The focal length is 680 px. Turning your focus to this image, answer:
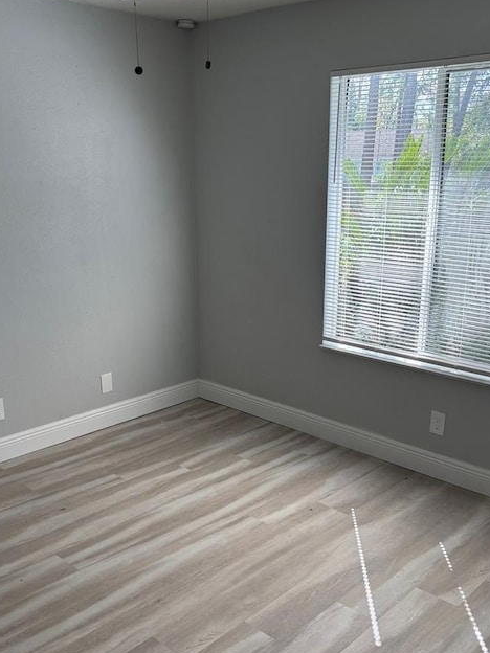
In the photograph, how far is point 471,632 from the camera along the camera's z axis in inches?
93.0

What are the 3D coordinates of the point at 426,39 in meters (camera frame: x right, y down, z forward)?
(0.85, -1.35, 3.23)

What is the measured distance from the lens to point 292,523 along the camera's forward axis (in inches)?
122

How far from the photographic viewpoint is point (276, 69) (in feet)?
12.9

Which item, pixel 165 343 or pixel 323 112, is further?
pixel 165 343

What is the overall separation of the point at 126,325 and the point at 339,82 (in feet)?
6.24

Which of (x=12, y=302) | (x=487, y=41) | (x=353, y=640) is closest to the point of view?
(x=353, y=640)

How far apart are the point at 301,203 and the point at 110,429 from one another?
1.79m

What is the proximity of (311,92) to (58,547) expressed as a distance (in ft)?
8.70

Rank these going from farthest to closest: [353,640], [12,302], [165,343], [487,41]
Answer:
[165,343], [12,302], [487,41], [353,640]

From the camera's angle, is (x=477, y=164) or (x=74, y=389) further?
(x=74, y=389)

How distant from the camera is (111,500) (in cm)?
333

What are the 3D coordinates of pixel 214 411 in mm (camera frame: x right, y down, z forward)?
(-203, 565, 4518)

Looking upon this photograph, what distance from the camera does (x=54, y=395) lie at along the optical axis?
157 inches

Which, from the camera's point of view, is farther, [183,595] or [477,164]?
[477,164]

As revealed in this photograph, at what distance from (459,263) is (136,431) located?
2148 millimetres

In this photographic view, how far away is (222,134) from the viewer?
4.30 m

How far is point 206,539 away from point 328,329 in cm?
148

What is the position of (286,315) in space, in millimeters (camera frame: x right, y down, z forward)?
(251, -66, 4150)

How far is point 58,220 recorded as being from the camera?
151 inches

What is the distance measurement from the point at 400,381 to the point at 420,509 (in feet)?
2.28

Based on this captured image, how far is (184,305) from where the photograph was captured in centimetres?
462

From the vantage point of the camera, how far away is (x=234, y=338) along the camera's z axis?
4502mm
